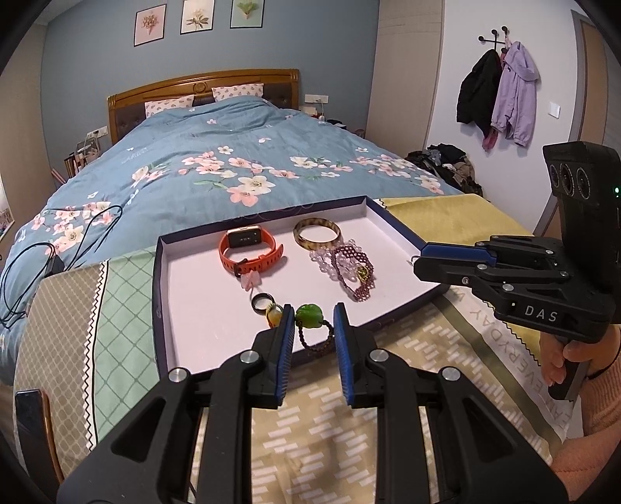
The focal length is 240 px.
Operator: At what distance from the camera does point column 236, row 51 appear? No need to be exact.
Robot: It's 149 centimeters away.
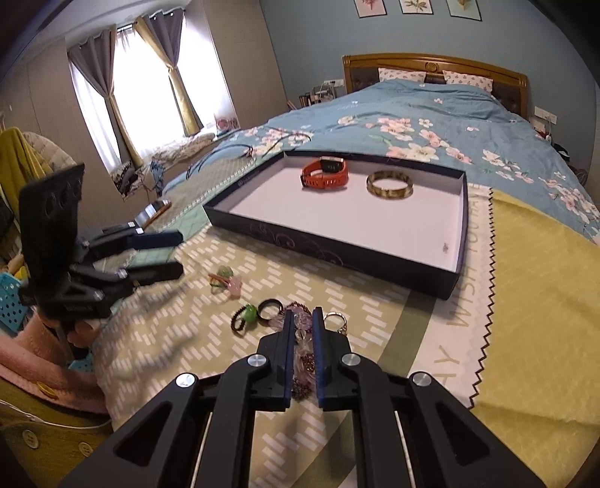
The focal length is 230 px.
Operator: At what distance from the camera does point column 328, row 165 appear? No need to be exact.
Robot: It's 32 centimeters away.
